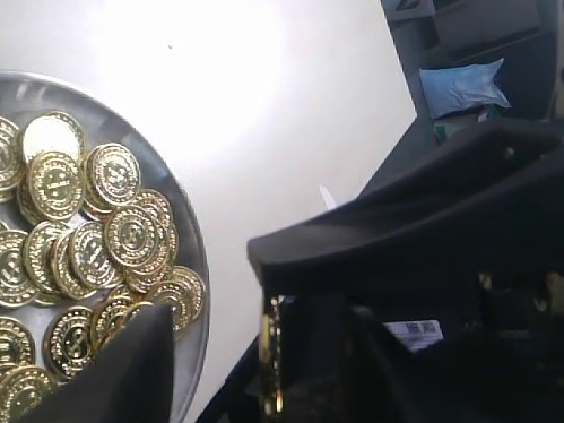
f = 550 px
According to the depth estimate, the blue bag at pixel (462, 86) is 364 centimeters from the camera.
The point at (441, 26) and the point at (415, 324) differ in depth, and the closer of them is the point at (415, 324).
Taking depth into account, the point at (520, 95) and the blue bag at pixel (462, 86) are 36 centimeters apart.
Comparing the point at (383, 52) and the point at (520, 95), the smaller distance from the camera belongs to the point at (383, 52).
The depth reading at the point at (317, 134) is 55 centimeters.
